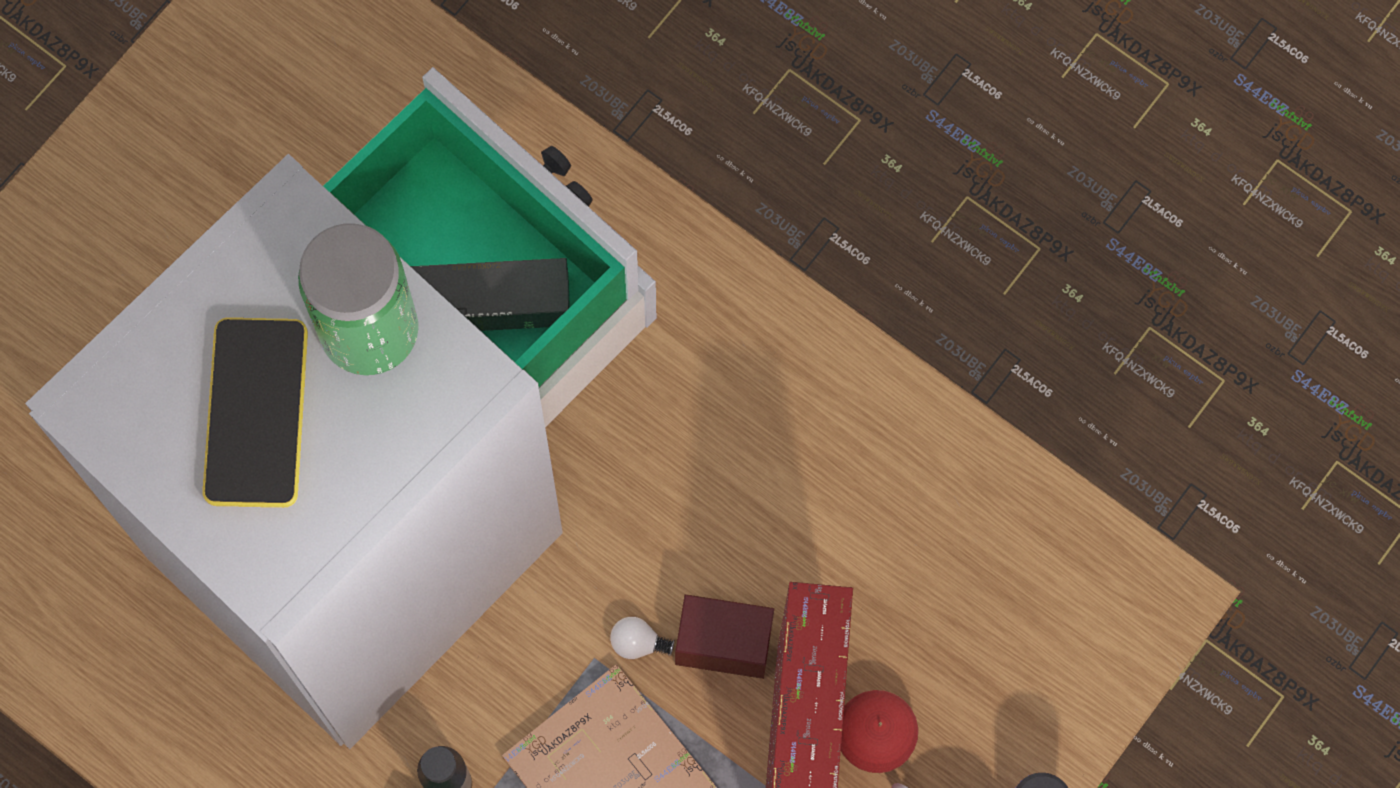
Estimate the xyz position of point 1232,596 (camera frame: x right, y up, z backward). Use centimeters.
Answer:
(49.9, -19.0, -263.8)

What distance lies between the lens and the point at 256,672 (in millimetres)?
2610

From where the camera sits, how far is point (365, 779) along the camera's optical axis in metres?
2.583

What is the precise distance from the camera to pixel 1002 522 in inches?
104.55

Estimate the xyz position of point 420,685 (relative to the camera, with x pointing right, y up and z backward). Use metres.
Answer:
(-0.259, -0.270, -2.608)

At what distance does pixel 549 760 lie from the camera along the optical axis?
2.569 metres

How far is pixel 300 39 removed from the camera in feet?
9.137

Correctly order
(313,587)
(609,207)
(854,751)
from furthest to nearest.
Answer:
(609,207) > (854,751) > (313,587)

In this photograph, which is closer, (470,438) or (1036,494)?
(470,438)

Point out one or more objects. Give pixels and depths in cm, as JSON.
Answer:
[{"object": "block", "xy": [724, 636], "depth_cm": 255.3}, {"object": "jar", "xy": [358, 299], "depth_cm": 202.8}]

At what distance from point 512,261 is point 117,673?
0.629m

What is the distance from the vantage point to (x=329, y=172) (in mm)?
2747

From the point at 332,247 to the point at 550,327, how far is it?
238 mm

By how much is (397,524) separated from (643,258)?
65.6 cm

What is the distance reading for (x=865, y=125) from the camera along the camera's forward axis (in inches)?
139.35

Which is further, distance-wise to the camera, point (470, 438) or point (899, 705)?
point (899, 705)

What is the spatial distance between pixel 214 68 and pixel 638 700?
76.0 cm

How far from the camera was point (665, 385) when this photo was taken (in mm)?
2690
